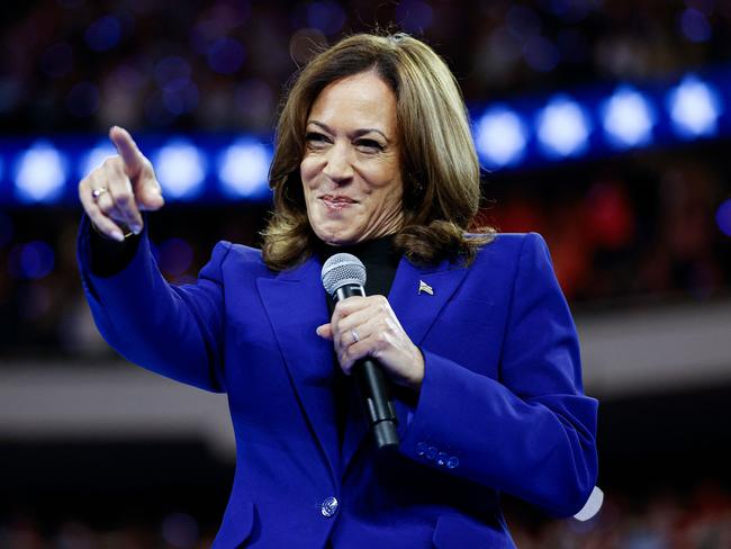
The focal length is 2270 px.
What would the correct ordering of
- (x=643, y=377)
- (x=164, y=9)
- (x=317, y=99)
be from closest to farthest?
(x=317, y=99) → (x=643, y=377) → (x=164, y=9)

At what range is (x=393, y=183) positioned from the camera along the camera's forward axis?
380 cm

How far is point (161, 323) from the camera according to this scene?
338 centimetres

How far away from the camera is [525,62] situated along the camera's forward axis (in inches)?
622

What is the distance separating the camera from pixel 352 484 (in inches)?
131

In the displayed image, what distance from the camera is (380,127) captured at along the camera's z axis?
3707 millimetres

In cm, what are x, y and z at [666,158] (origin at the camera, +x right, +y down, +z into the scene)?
(199, -77, 1498)

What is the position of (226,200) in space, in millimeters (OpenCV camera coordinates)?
(-1035, -549, 16891)

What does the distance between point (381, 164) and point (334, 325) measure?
2.24 feet

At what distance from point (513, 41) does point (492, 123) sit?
617 millimetres

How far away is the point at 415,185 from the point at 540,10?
12.0 meters

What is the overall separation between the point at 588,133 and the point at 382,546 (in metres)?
12.4

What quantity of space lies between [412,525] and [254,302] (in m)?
0.57

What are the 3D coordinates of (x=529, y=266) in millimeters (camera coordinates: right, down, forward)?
(263, -14, 3639)

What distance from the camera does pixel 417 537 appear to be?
3.23m

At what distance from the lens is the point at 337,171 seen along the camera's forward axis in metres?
3.65

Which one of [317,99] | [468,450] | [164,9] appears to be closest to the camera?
[468,450]

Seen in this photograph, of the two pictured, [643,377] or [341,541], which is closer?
[341,541]

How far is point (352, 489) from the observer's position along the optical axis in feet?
10.9

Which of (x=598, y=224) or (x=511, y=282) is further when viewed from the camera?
(x=598, y=224)

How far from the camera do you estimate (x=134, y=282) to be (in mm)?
3252

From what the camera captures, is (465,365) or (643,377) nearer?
(465,365)

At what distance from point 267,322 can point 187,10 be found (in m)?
14.1
